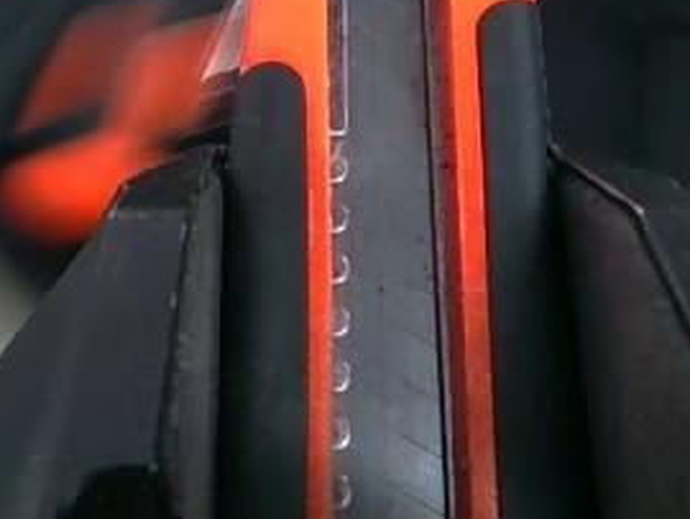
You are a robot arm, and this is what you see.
Q: How far apart are the point at 11,108 and the utility knife at 374,285 in real space, point to point? Roughly is fine. Don't use digits.
A: one hundred twenty-three millimetres
Q: If I'm looking through this camera, how far away is the utility knife at 374,285? Roughly is fine. Don't use digits.
A: eighty-three millimetres
Q: Depth to the point at 330,44, please. Roughly is fine. Don't use digits.
A: ninety-four millimetres
